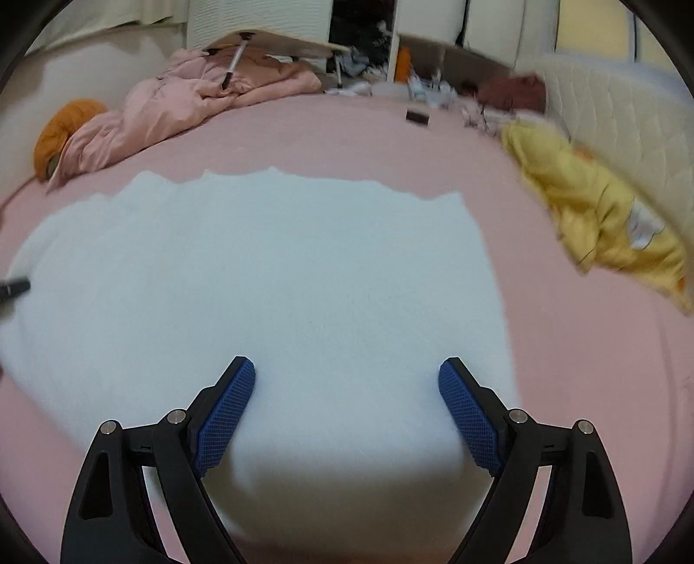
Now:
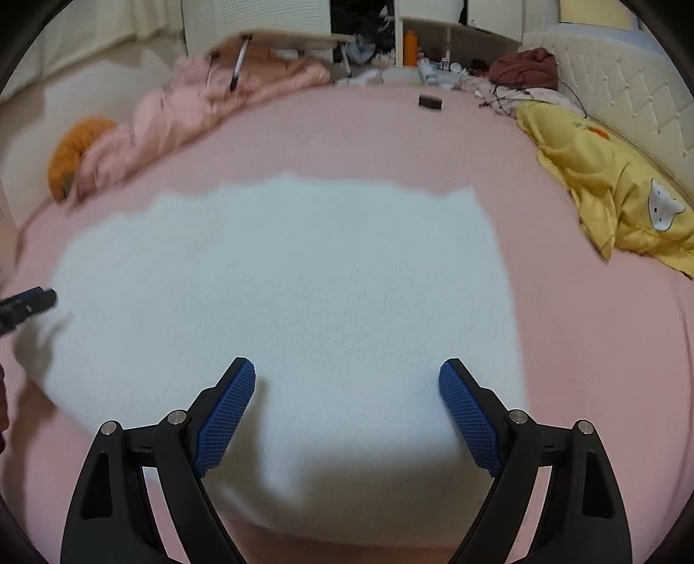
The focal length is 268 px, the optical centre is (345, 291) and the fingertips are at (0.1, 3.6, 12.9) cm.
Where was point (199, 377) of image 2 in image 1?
[183, 372]
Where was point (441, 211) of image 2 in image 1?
[430, 215]
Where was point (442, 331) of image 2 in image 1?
[436, 331]
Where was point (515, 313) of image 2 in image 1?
[504, 315]
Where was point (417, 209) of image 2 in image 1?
[406, 210]
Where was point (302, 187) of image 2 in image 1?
[291, 181]
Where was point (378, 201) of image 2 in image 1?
[367, 199]
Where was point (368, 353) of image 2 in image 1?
[364, 351]
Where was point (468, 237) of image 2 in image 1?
[456, 240]
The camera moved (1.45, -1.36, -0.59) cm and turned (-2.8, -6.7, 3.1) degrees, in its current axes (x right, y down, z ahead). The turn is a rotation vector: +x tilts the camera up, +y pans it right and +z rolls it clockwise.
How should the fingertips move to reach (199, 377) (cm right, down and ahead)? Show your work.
In image 1: (183, 372)
Lens distortion: too large to triangulate
Depth by eye ≈ 13.9 cm
Right of the camera ≈ -8.9 cm
Down from the camera ≈ 5.2 cm
From the fingertips = (right, down, depth) − fingertips = (-8.9, 5.2, 13.9) − (0.1, 3.6, 12.9) = (-9.0, 1.6, 1.0) cm
If I closed now, would that point be between the fingertips? no
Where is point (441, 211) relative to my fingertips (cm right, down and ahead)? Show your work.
In image 1: (430, 215)
Lens distortion: too large to triangulate
Depth by eye ≈ 22.9 cm
Right of the camera ≈ 8.9 cm
Down from the camera ≈ -7.5 cm
From the fingertips = (right, down, depth) − fingertips = (8.9, -7.5, 22.9) − (0.1, 3.6, 12.9) = (8.8, -11.1, 10.0) cm
If I closed now, would that point be between the fingertips? no
